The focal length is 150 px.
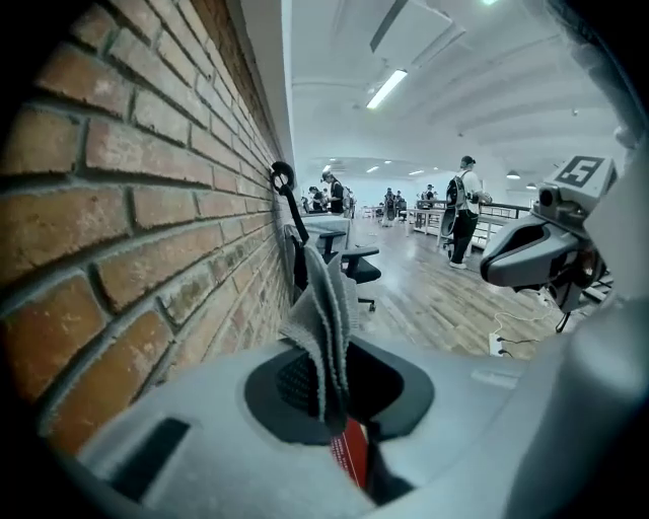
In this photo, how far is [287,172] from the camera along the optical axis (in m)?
0.805

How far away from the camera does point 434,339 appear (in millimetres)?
867

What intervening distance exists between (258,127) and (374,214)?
4.858 m

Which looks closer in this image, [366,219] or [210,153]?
[210,153]

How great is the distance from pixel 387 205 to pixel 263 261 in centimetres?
492.4

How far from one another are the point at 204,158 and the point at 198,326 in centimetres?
28.4

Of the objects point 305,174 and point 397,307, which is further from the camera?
point 305,174

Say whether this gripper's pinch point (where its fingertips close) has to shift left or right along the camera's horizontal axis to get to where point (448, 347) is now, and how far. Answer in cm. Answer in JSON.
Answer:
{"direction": "right", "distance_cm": 79.5}

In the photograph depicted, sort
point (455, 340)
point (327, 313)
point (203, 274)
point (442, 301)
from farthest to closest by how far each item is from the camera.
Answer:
point (442, 301)
point (455, 340)
point (203, 274)
point (327, 313)

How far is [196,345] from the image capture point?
15.1cm

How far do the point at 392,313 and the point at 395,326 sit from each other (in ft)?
0.533

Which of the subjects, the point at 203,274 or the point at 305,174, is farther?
the point at 305,174

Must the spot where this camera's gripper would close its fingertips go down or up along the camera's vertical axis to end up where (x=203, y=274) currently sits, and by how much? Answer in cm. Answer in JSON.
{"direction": "up", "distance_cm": 2.6}

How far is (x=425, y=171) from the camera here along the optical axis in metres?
4.248

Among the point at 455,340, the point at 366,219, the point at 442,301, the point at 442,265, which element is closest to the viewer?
the point at 455,340

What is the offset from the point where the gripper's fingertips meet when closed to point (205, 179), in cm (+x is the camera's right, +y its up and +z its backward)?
(-22.9, 19.2, -10.3)

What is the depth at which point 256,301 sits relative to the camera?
16.50 inches

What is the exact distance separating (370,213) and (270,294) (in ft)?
16.233

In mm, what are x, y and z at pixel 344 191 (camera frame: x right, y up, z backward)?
(328, 1356, -2977)

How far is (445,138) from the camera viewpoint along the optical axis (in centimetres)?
284.3

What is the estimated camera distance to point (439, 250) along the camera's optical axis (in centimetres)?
264.3

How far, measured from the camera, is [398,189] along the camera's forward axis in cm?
466.9

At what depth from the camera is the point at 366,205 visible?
16.368 ft

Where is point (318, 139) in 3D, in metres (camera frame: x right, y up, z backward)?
(-0.212, 2.672, -2.956)

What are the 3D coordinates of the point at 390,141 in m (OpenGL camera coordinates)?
(1.524, 2.822, -3.042)

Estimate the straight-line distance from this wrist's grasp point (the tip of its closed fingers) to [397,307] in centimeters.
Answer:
137.4

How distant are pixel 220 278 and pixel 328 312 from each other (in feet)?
0.876
